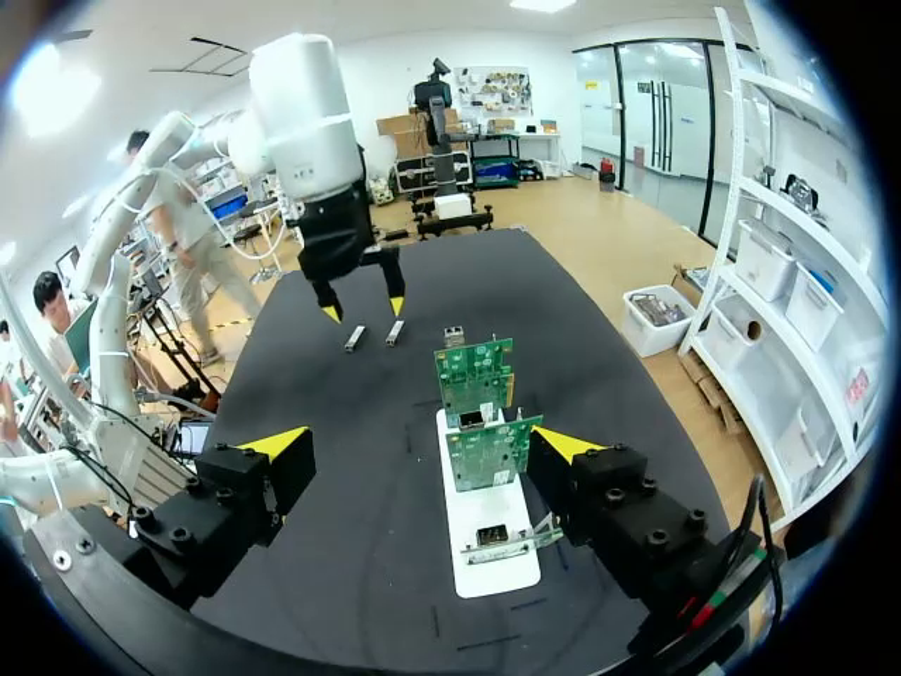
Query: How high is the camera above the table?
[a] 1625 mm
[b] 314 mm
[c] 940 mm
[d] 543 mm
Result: [b] 314 mm
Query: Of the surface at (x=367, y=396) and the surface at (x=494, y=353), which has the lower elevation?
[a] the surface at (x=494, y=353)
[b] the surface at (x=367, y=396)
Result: [b] the surface at (x=367, y=396)
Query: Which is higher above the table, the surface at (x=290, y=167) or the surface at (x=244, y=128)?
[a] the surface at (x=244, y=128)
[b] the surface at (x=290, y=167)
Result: [a] the surface at (x=244, y=128)
